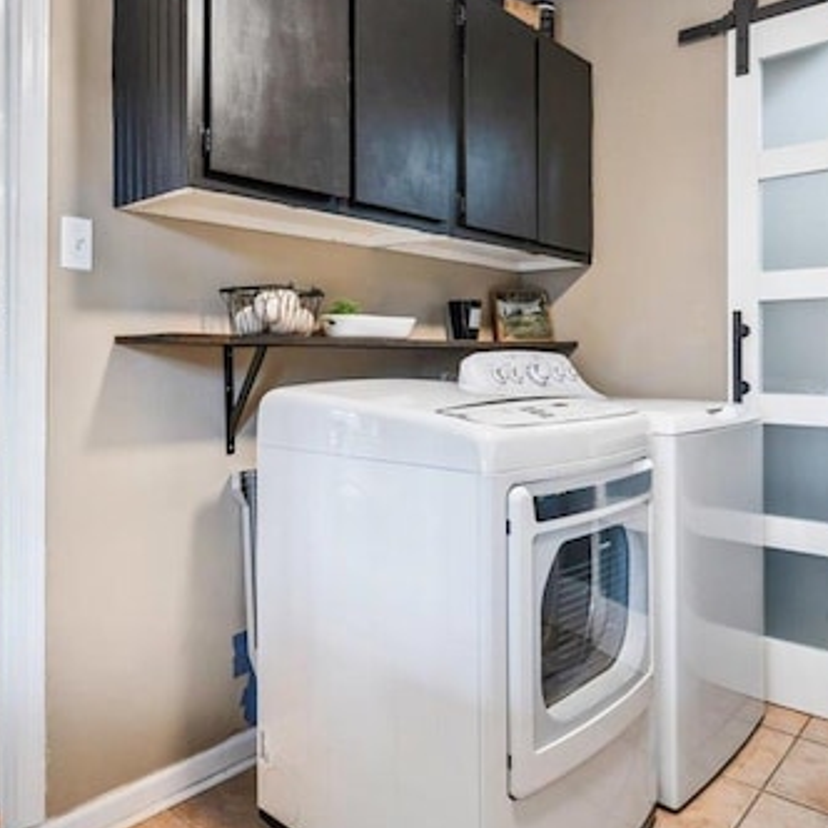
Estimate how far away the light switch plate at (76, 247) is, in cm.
161.5
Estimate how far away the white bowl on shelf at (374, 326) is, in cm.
197.0
